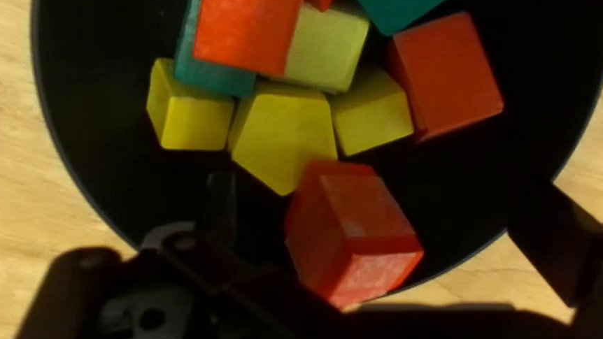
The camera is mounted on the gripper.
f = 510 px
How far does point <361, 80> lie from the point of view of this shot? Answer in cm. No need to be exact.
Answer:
19
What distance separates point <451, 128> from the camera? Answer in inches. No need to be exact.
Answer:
7
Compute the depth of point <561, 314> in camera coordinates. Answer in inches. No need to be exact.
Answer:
12
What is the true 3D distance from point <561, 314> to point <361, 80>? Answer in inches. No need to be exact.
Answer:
8
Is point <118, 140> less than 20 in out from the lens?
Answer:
yes
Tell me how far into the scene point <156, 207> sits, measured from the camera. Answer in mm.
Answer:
179
